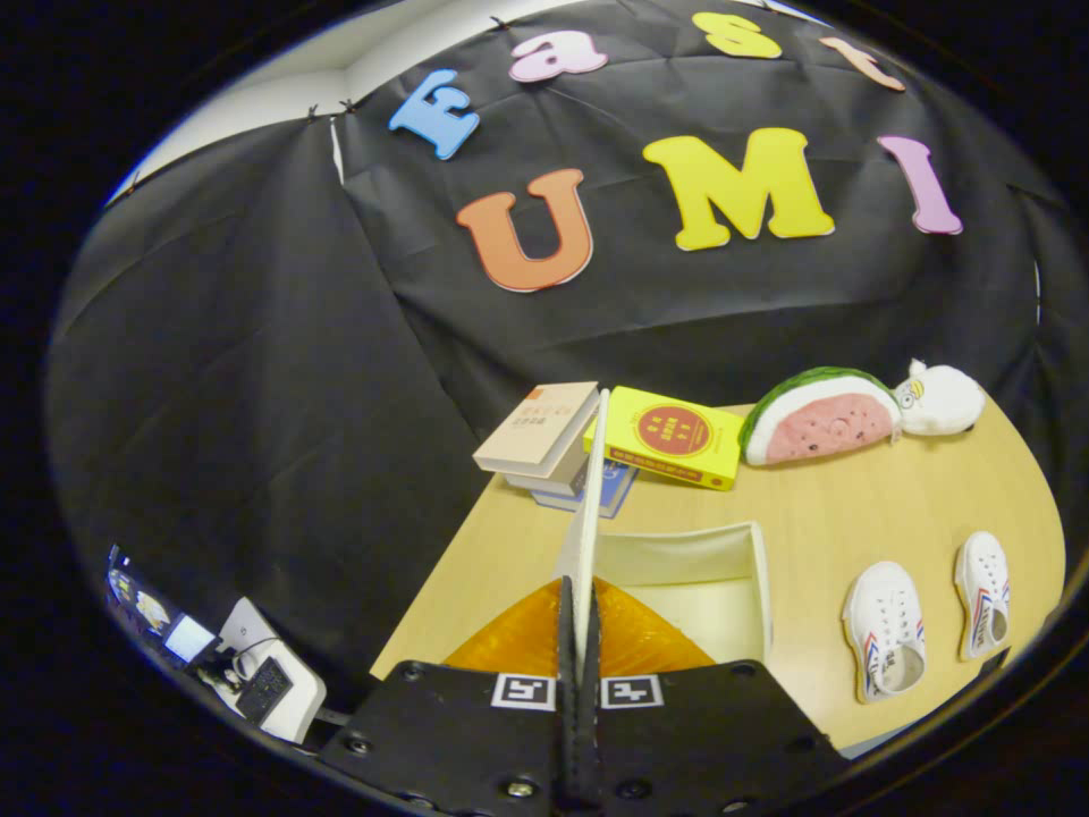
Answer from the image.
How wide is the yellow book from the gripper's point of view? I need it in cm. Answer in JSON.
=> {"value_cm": 23.5}
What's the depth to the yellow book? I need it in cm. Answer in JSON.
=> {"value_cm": 61.7}
